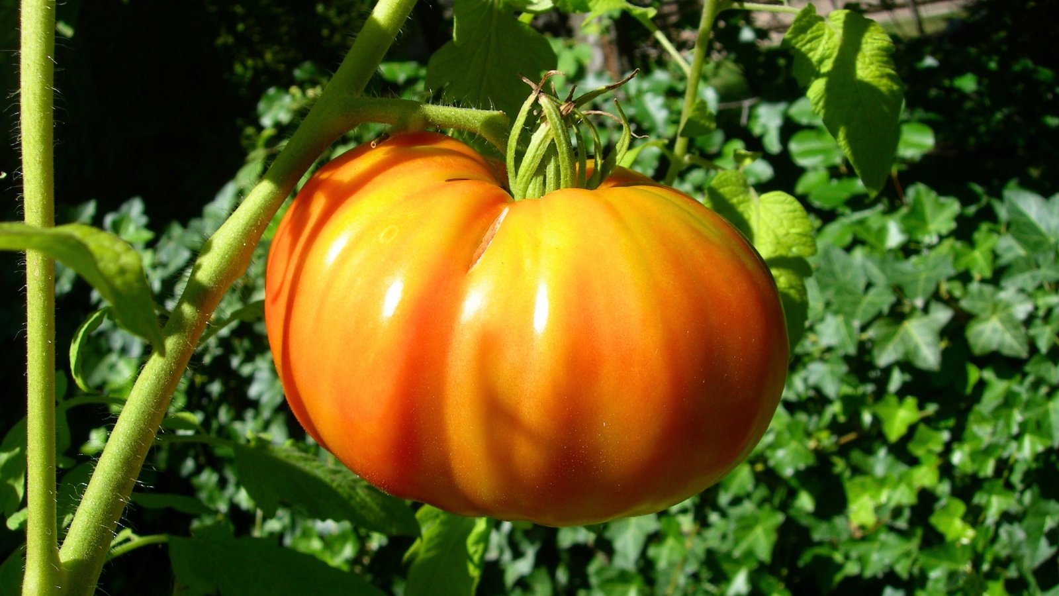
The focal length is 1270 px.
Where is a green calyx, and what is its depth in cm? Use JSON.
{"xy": [562, 143], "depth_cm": 26.3}
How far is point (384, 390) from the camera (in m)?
0.246
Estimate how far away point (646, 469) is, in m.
0.245
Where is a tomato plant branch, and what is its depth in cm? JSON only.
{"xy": [428, 116], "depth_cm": 27.4}
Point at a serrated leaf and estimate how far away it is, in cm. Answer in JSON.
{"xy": [852, 85], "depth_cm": 31.6}
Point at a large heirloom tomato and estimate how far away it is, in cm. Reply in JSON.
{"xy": [519, 336], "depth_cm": 24.0}
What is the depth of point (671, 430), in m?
0.243
